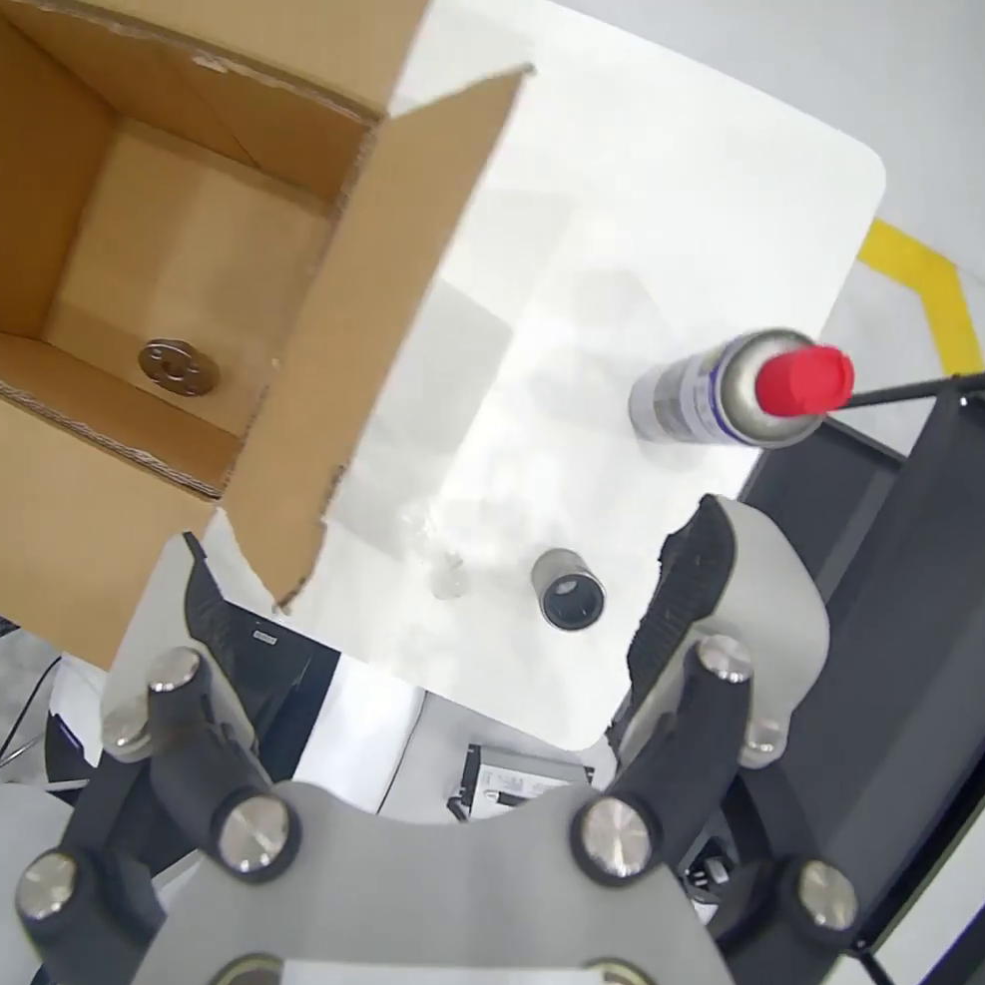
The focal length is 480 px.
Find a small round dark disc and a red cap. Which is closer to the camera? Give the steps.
Small round dark disc: at (177, 367), depth ≈ 39.8 cm
Red cap: at (806, 381), depth ≈ 21.5 cm
Depths: 21.5 < 39.8
Closer to the camera: red cap
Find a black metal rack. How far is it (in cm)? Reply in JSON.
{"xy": [960, 560], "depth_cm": 59.9}
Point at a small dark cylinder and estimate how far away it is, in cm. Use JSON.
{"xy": [569, 592], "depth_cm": 37.2}
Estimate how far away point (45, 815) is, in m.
0.378
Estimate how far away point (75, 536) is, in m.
0.280
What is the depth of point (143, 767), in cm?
7.7
